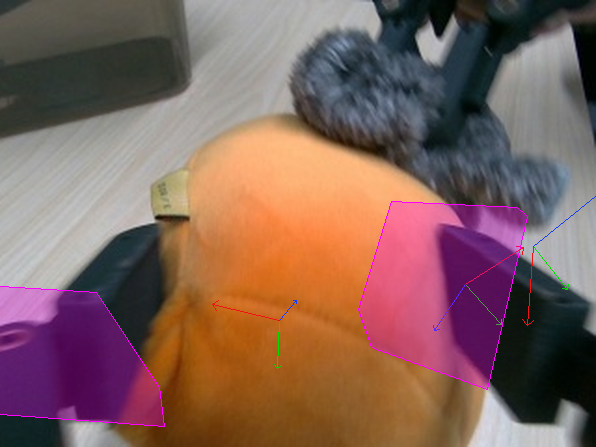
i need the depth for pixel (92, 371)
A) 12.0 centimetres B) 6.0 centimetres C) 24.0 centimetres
B) 6.0 centimetres
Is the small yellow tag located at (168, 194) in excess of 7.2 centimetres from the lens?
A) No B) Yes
B) Yes
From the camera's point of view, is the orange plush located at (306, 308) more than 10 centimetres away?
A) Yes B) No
B) No
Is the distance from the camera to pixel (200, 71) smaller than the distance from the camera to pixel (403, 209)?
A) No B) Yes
A) No
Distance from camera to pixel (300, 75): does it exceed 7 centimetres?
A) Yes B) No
A) Yes
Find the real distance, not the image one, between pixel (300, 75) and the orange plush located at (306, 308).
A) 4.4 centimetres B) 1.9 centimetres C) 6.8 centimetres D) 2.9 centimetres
C) 6.8 centimetres
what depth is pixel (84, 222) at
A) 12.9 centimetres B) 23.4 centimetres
B) 23.4 centimetres
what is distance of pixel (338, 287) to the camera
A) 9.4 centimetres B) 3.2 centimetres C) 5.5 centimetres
A) 9.4 centimetres
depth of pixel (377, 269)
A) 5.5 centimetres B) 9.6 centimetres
B) 9.6 centimetres
